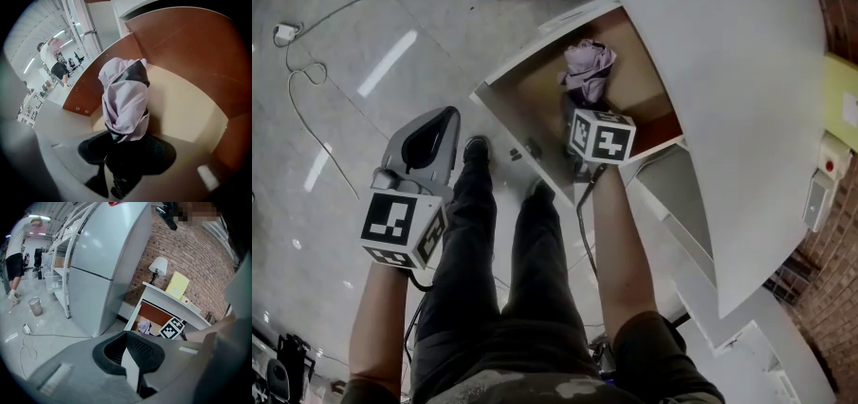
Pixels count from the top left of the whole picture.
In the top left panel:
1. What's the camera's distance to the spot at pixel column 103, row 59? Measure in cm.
I'd say 10.9 cm.
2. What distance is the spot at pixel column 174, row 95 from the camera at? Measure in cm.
Close to 9.8 cm.
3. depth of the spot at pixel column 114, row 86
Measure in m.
0.061 m.
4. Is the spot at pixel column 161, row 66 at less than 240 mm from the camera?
yes
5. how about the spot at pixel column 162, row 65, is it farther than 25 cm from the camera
no
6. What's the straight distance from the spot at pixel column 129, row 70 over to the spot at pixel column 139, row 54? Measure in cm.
Close to 12.8 cm.
